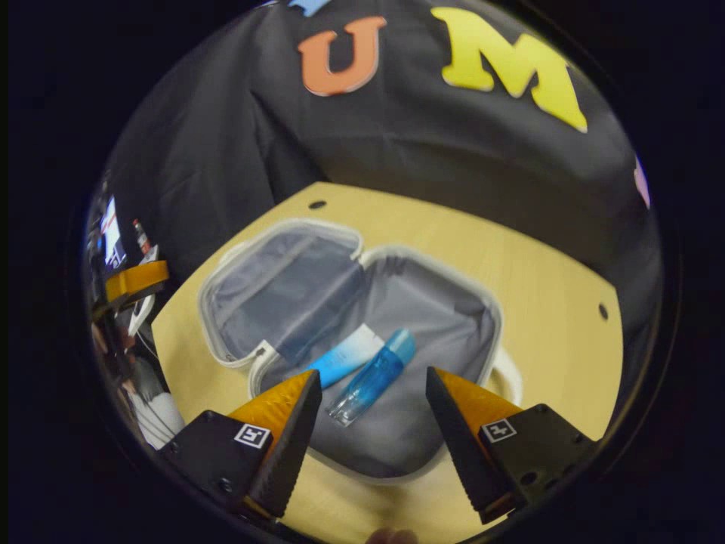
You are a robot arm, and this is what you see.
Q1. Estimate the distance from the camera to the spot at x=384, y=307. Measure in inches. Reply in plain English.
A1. The camera is 14.1 inches from the spot at x=384, y=307.

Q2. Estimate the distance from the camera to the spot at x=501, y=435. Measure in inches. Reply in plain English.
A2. The camera is 2.3 inches from the spot at x=501, y=435.

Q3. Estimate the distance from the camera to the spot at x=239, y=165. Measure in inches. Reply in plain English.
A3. The camera is 24.3 inches from the spot at x=239, y=165.

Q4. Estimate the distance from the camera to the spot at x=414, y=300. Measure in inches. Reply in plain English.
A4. The camera is 13.8 inches from the spot at x=414, y=300.

